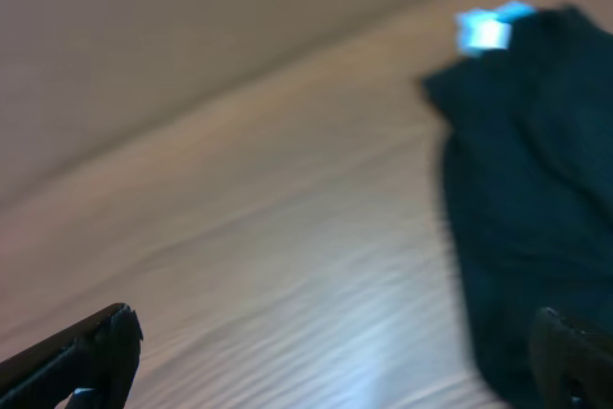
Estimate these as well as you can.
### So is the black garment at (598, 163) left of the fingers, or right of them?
right

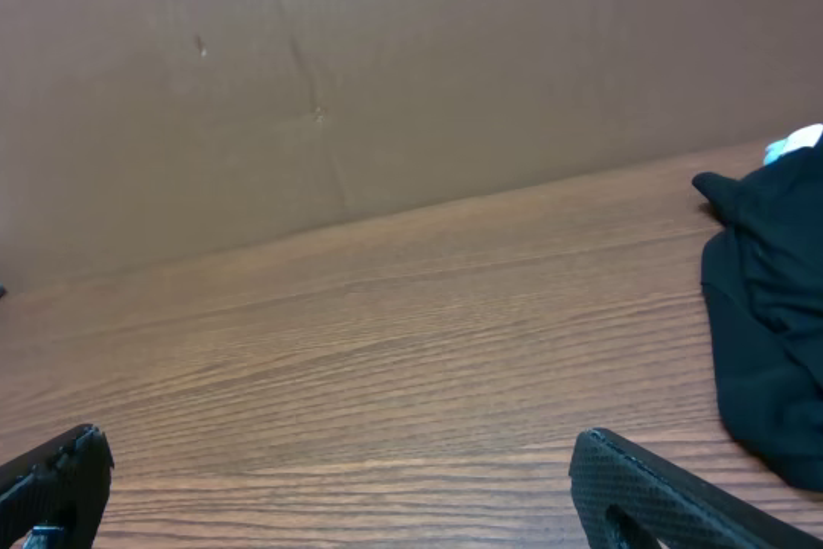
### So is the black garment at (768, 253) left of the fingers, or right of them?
right

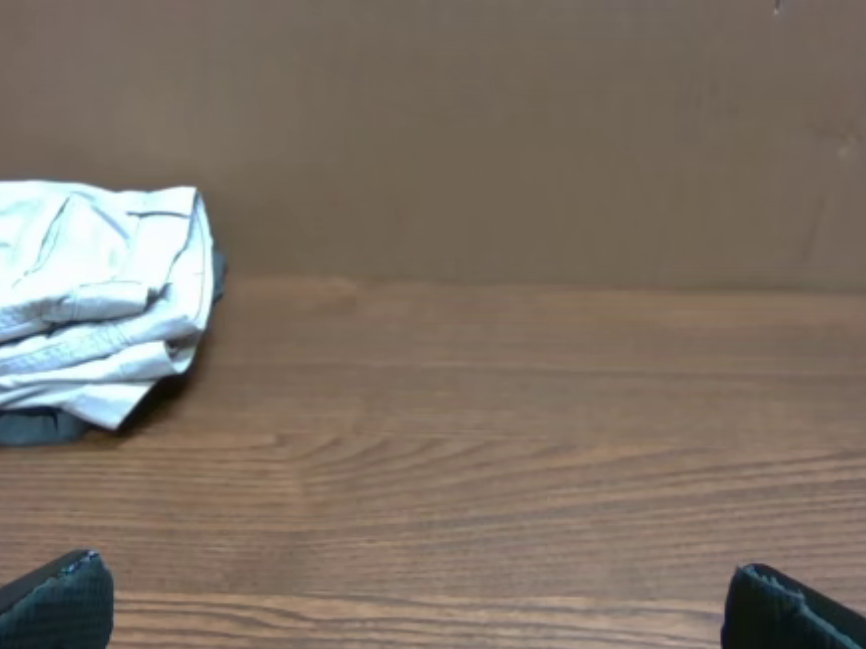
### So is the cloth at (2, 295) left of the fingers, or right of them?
left

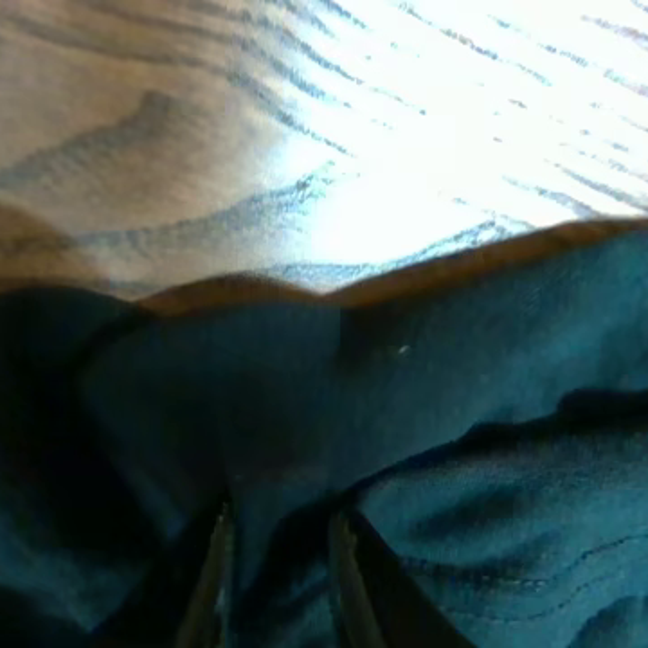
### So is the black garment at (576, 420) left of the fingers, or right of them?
right

